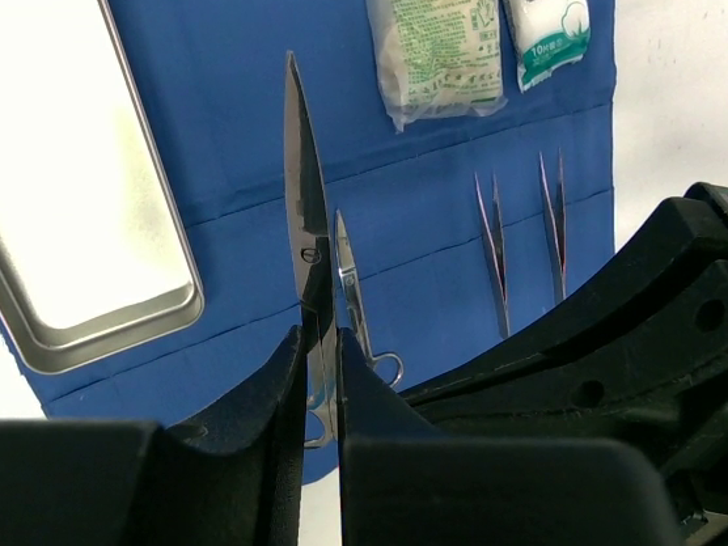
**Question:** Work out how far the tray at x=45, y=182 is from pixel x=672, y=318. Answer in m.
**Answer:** 0.26

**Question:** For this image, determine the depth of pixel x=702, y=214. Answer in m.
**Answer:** 0.13

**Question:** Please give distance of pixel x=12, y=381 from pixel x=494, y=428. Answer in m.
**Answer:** 0.25

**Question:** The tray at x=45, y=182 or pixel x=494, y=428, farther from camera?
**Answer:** tray at x=45, y=182

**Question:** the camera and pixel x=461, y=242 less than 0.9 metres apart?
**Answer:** Yes

